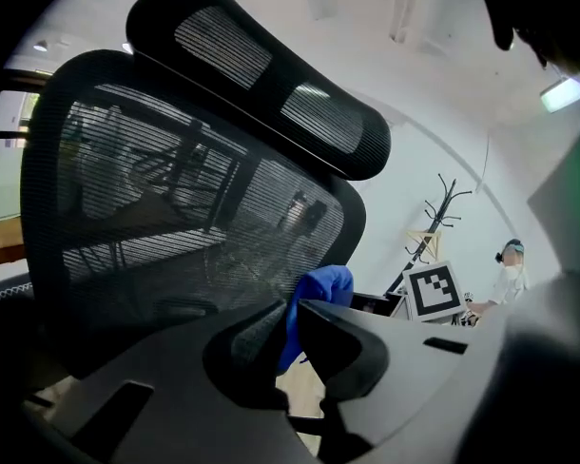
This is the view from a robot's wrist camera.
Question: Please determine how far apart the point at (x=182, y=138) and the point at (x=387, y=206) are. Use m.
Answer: It's about 1.413 m.

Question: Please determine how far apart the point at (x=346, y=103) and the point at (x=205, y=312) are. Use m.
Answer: It's about 0.367 m.

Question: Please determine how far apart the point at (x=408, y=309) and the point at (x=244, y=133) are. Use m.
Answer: It's about 0.270 m.

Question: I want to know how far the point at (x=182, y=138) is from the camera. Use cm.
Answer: I'd say 10.7 cm.

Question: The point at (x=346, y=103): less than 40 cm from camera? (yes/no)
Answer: Yes

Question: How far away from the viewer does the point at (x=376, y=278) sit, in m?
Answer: Close to 1.221 m.

